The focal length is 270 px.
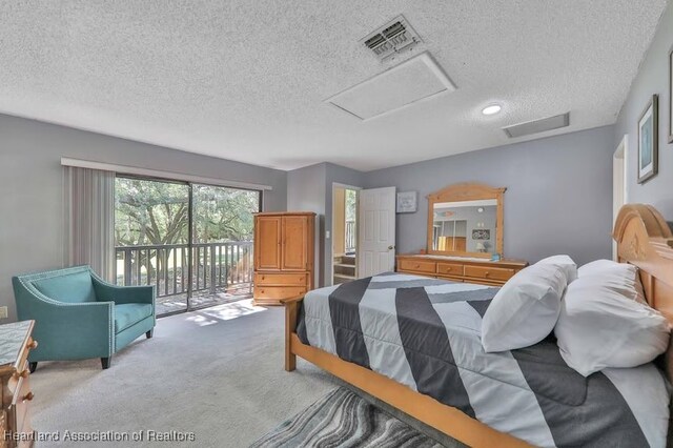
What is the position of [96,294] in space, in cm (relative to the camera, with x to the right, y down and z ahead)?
(-257, 76, 287)

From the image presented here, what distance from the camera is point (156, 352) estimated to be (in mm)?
2615

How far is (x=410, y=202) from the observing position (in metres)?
4.51

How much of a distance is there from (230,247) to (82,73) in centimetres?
332

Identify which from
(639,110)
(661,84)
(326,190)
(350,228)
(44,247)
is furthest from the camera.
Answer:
(350,228)

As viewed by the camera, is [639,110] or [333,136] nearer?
[639,110]

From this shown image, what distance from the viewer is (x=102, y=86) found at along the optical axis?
2094mm

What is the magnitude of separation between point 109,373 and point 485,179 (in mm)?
4665

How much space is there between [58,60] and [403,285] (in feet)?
9.90

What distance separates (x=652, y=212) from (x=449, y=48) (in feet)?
4.59

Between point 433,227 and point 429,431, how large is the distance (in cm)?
307

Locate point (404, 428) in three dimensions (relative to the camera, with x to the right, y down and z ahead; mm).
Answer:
(411, 1240, 1629)

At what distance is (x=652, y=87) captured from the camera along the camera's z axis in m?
1.60

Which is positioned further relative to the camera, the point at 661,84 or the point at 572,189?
the point at 572,189

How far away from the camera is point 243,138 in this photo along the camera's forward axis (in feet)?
10.9

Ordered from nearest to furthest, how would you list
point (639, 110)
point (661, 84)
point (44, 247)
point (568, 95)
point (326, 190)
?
point (661, 84)
point (639, 110)
point (568, 95)
point (44, 247)
point (326, 190)

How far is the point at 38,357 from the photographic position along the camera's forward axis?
7.30ft

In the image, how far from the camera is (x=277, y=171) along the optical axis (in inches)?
200

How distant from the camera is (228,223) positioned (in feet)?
16.0

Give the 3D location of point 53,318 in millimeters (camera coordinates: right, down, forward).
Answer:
(-2361, 784, 2238)

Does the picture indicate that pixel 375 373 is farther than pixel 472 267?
No

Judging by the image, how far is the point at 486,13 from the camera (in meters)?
1.38

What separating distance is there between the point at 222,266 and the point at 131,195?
69.0 inches
